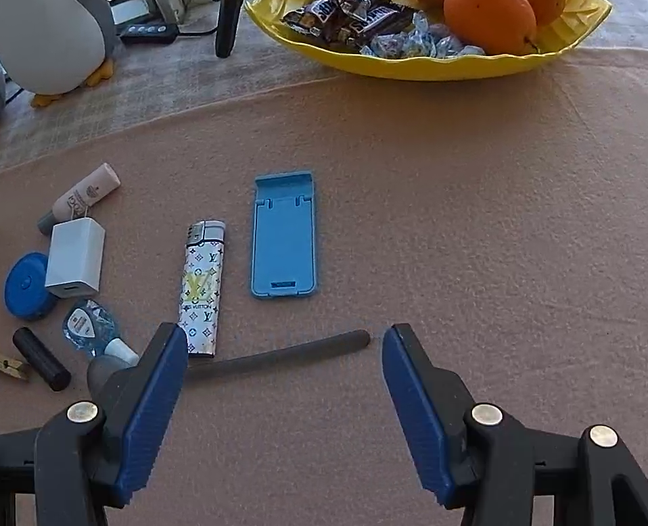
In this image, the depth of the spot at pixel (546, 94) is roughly 27.1 cm.
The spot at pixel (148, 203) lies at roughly 26.8 cm from the camera.
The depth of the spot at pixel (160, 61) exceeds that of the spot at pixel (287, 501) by 15.7 cm.
